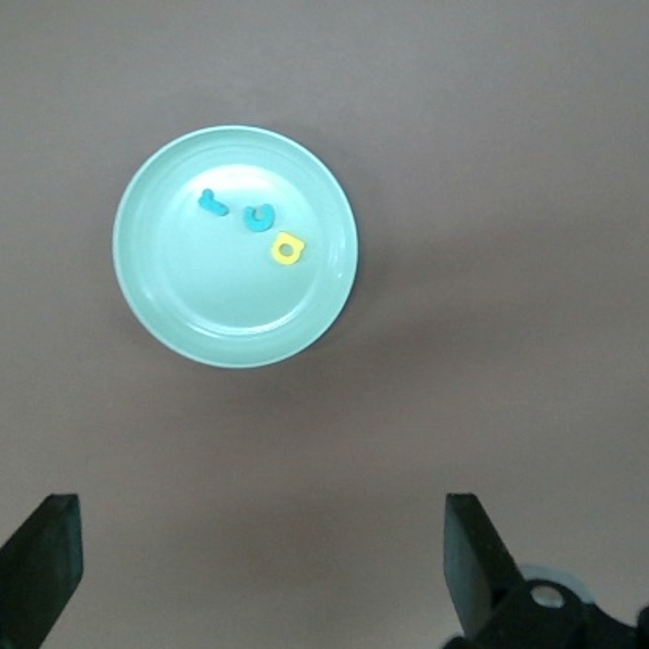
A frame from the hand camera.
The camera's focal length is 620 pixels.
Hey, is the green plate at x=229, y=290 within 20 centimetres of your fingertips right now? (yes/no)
no
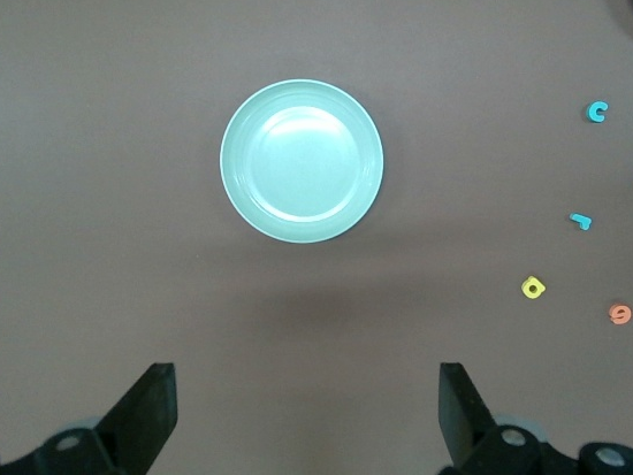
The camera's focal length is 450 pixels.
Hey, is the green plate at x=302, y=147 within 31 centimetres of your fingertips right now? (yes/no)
no
